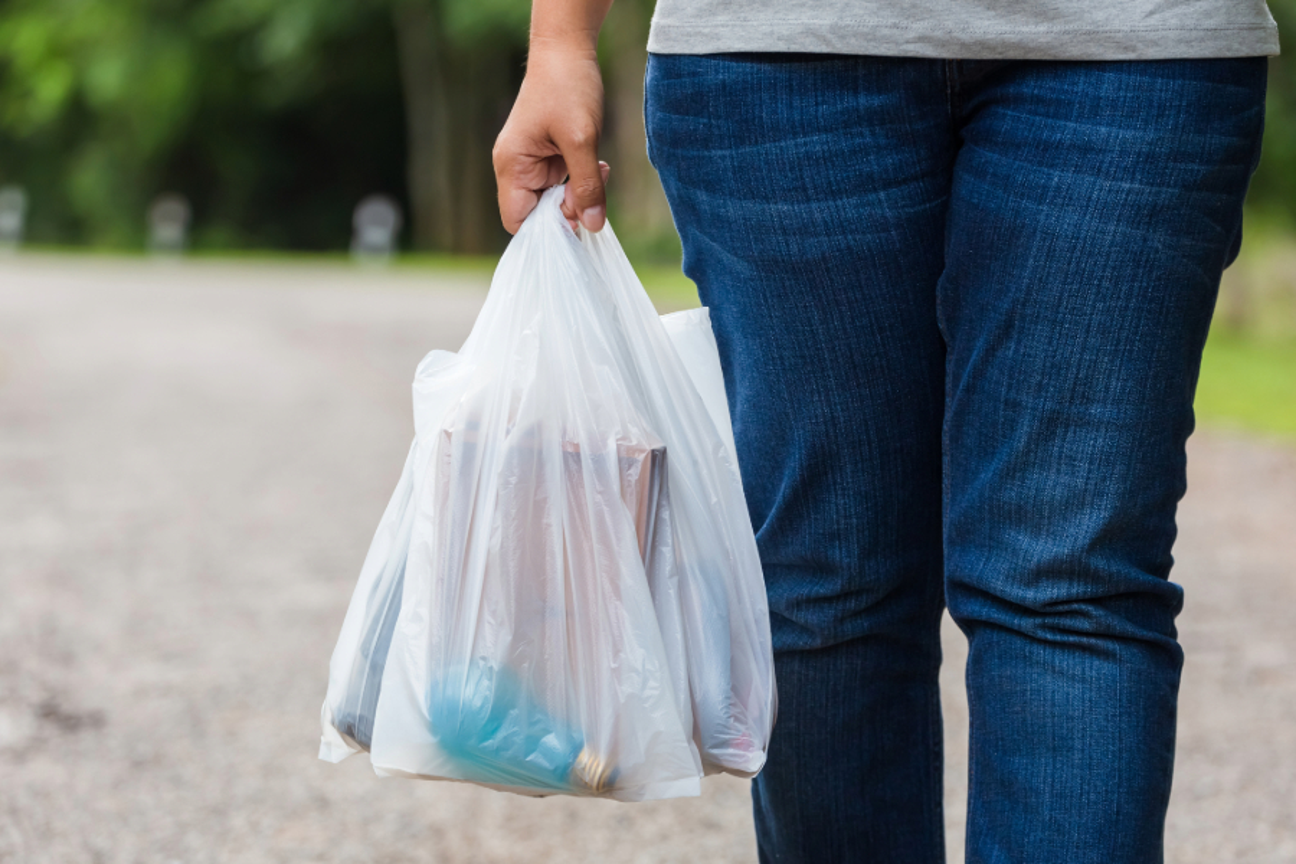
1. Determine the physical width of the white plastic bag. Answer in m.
0.25 m
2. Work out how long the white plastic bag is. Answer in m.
0.39 m
